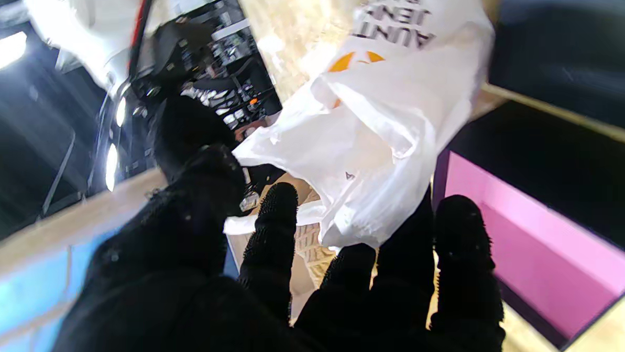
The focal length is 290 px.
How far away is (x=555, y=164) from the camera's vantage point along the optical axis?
172 mm

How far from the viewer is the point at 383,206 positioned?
0.114m

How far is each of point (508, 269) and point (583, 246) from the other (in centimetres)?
5.7

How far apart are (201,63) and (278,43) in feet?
1.428

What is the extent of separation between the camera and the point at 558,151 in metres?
0.178

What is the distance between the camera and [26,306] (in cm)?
72.7

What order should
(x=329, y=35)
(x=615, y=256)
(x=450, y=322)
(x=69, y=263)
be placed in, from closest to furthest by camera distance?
(x=450, y=322)
(x=615, y=256)
(x=329, y=35)
(x=69, y=263)

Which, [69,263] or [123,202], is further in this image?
[123,202]

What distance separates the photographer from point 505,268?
0.843ft

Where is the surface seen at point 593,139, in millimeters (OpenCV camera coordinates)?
(174, -22, 178)

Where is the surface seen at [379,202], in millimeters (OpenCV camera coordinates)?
(26, 11, 114)

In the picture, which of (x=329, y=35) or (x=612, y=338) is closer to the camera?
(x=612, y=338)

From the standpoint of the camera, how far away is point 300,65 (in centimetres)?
58.9

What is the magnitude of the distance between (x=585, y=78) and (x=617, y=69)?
0.014m

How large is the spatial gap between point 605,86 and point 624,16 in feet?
0.113

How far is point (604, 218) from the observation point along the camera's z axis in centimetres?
14.3

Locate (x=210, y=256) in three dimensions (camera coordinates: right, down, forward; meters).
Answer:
(-0.023, 0.018, 0.063)

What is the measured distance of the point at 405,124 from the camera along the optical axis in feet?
0.383

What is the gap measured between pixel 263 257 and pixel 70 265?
1.009 metres

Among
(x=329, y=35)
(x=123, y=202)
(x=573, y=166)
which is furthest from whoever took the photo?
(x=123, y=202)

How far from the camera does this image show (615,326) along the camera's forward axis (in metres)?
0.244

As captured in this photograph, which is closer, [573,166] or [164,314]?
[164,314]

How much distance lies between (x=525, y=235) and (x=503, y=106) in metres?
0.134
